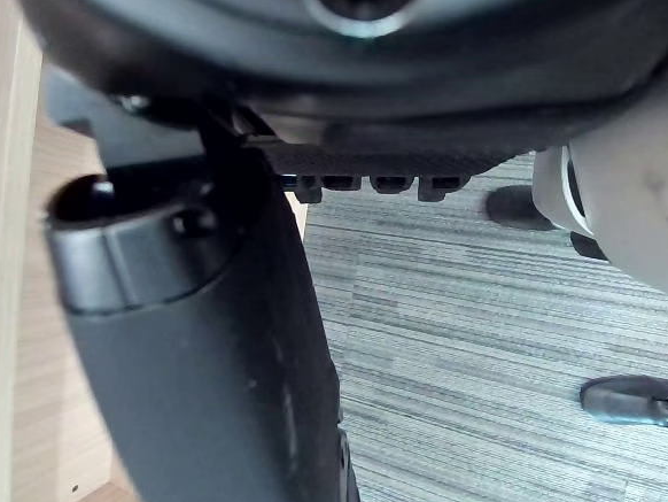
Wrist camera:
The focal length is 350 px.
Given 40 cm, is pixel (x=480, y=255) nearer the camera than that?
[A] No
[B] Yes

[A] No

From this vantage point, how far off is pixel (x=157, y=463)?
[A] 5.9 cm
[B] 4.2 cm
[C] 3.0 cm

[A] 5.9 cm

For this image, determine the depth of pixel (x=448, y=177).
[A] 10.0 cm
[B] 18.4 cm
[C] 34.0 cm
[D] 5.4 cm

[A] 10.0 cm

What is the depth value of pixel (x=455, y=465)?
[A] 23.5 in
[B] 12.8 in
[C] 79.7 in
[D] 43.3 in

[A] 23.5 in

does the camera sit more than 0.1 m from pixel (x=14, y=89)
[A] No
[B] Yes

[B] Yes

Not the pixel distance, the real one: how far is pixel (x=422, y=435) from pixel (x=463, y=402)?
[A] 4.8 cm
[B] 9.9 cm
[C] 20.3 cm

[B] 9.9 cm

